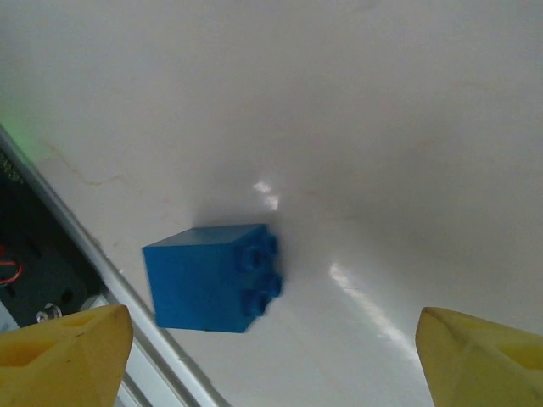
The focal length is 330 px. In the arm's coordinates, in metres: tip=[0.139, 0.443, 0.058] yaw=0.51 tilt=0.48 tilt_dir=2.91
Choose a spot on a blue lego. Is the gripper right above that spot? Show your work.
Blue lego: at (215, 280)
Going straight down, the gripper lands at: (312, 273)
Offset right in the image ≈ -0.025 m
Offset up in the image ≈ 0.005 m, after correcting for the viewing angle (in raw pixels, the point is below the landing spot)
Image right, in the arm's axes = (cos(yaw), sin(yaw)) = (cos(0.51), sin(0.51)) = (0.873, 0.488)
Image up, in the arm's axes = (-sin(yaw), cos(yaw)) = (-0.488, 0.873)
Move = offset right × image right + offset up × image up = -0.025 × (0.873, 0.488) + 0.005 × (-0.488, 0.873) = (-0.024, -0.008) m
Goal = tip + move = (0.139, 0.443) + (-0.024, -0.008) = (0.115, 0.435) m
Length of the move = √((-0.024)² + (-0.008)²) = 0.025 m
Lined up (within 0.02 m)? 0.025 ≥ 0.02, so no
